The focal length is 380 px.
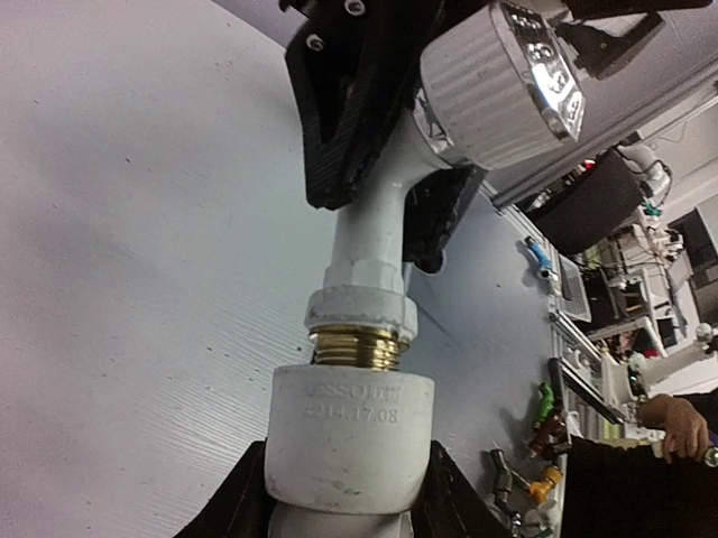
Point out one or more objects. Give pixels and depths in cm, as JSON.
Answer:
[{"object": "elbow fitting", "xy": [350, 432], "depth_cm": 6.6}, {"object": "tap", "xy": [376, 223], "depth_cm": 9.4}]

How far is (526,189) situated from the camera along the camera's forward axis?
74.2cm

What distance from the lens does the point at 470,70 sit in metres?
0.079

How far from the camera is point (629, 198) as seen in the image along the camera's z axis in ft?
4.101

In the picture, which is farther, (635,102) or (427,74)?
(635,102)

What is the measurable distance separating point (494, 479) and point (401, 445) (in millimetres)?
538

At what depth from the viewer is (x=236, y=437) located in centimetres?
32.2

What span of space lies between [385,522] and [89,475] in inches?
11.95

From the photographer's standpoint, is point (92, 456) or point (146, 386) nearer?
point (92, 456)

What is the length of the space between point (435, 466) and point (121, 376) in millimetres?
306

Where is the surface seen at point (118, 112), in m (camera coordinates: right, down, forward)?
(-0.273, -0.177, 0.371)

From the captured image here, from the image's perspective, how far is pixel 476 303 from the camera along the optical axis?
0.612 meters

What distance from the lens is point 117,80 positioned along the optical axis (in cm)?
38.4

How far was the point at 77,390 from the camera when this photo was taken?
9.99 inches

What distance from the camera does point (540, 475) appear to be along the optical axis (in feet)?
1.782

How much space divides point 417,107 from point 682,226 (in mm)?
5777

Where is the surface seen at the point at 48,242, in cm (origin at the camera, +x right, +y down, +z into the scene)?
(-28.0, -1.8, 28.0)

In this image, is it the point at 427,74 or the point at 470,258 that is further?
the point at 470,258
